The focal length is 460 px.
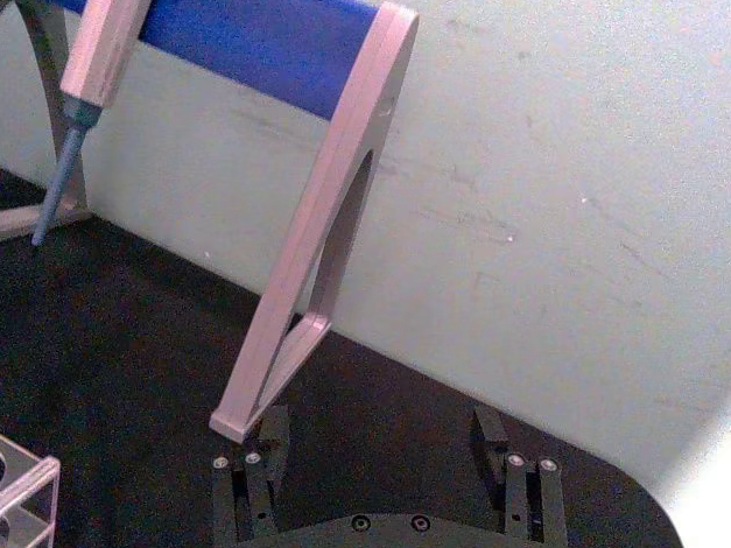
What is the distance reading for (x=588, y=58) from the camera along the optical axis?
330mm

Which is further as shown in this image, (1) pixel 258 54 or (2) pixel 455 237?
(2) pixel 455 237

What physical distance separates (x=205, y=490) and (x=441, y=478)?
16.7 cm

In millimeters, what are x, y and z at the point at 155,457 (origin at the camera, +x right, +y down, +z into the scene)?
(-125, 109, 269)

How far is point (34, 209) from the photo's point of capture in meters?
0.427

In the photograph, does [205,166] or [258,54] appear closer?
[258,54]

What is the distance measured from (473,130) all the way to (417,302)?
0.159m

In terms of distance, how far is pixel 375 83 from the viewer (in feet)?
0.827

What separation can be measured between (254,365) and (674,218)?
1.080 ft

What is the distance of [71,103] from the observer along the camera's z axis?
0.267 m

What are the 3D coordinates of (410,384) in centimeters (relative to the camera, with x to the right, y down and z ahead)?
(4.2, 10.1, 42.0)

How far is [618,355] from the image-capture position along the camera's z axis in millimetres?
398

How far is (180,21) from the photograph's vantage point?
0.275m

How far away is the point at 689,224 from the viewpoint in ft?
1.152

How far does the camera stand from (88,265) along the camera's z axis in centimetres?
40.5

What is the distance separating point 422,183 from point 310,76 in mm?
155

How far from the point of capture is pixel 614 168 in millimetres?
350

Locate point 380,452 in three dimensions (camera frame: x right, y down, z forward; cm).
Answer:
(1.1, 13.2, 33.7)

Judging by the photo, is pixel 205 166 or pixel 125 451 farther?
pixel 205 166

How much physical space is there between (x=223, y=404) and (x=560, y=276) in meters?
0.285

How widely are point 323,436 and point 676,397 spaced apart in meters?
0.308
